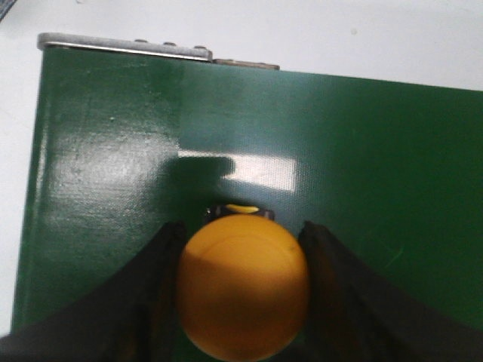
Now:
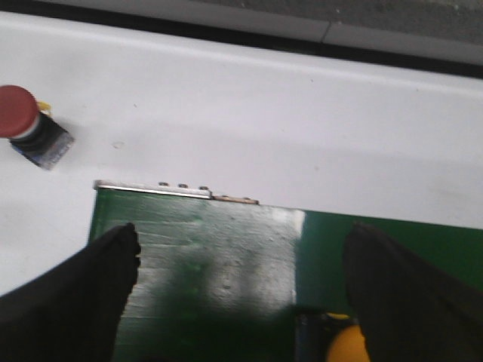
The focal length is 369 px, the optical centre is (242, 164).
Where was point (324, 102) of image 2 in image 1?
out of view
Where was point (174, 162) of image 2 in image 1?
[160, 23]
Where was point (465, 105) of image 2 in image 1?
out of view
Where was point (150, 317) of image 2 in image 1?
[132, 220]
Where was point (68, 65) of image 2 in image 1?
out of view
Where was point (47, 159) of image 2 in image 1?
out of view
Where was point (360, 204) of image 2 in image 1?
[408, 79]
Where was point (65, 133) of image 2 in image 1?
out of view
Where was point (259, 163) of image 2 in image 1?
[275, 24]
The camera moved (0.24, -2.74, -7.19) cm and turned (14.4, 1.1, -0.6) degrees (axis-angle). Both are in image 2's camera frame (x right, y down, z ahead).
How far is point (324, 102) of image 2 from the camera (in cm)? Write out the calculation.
Match in image 1: out of view, so can't triangulate
Depth by eye ≈ 36.2 cm
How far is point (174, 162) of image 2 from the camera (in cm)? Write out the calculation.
Match in image 1: (160, 23)
Lens distortion: small
With the camera's turn undone = (160, 23) rotated by (-14.4, -1.1, 0.6) degrees = (159, 121)
Shift in y = 121 - 162 = -41 px
Pixels from centre = 121 - 164 = -43 px
Depth = (focal length × move down - pixels from centre × move ahead) / shift = (369 × (-2.74) - (-43) × (-7.19)) / (-41) = (-1011.06 - 309.17) / (-41) = -1320.23 / (-41) = 32.2 cm
